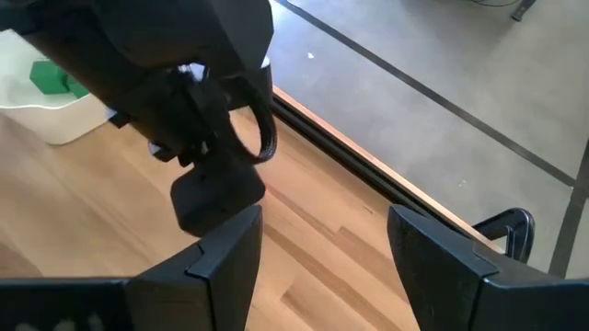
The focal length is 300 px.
### Give the distance from the end effector fingertips to the white bin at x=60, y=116. Give it in millimeters. Roughly is fine.
375

### What lateral and vertical jog brings the TCP onto the line toward the green bar block at x=48, y=74 (millimeters)? Roughly is fine. Positive means right and down.
(-335, -32)

### Along the gripper's forward direction, how far do the fingertips have left to the green bar block at x=48, y=74 (millimeters)? Roughly is fine.
298

